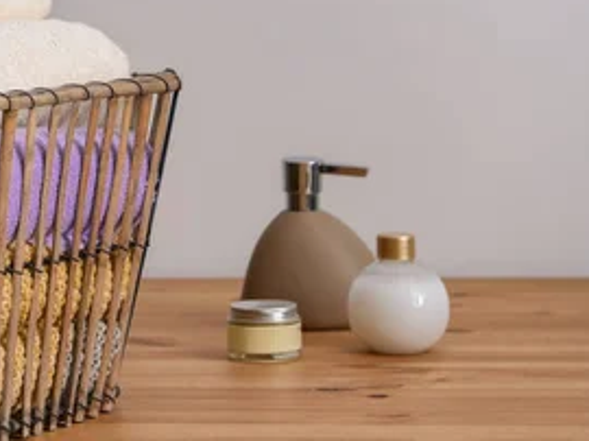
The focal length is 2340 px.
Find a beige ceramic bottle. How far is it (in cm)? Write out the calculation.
Position in the image: (308, 249)
Endpoints: (306, 328), (310, 158)
Apparent size = sqrt((310 - 306)**2 + (328 - 158)**2) = 170 px
Actual size ~ 16.2 cm
Distance = focal length * actual size / apparent size = 2340 * 16.2 / 170 = 223.0 cm
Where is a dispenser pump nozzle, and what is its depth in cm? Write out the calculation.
Position in the image: (310, 177)
Endpoints: (284, 188), (363, 167)
Apparent size = sqrt((363 - 284)**2 + (188 - 167)**2) = 82 px
Actual size ~ 7.8 cm
Distance = focal length * actual size / apparent size = 2340 * 7.8 / 82 = 222.6 cm
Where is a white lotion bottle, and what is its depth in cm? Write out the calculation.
Position in the image: (398, 302)
Endpoints: (389, 232), (404, 354)
Apparent size = sqrt((404 - 389)**2 + (354 - 232)**2) = 123 px
Actual size ~ 10.9 cm
Distance = focal length * actual size / apparent size = 2340 * 10.9 / 123 = 207.4 cm
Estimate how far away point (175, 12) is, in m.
2.78
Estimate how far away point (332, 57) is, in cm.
276.4
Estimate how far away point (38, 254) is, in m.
1.70
